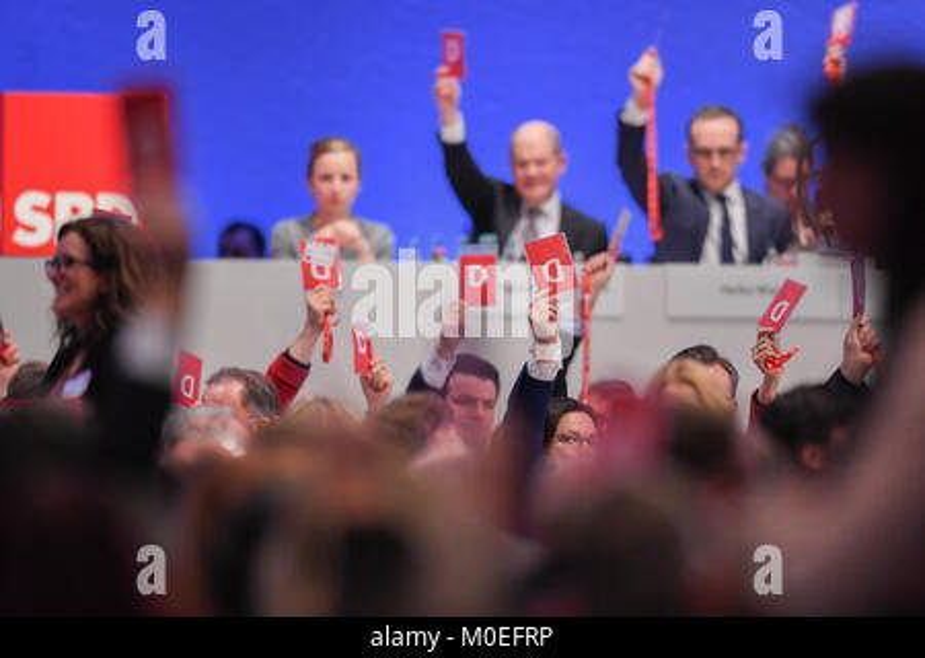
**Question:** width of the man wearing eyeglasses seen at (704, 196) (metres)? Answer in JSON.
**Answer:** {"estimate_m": 0.39}

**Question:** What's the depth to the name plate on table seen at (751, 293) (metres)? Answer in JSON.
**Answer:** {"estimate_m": 4.36}

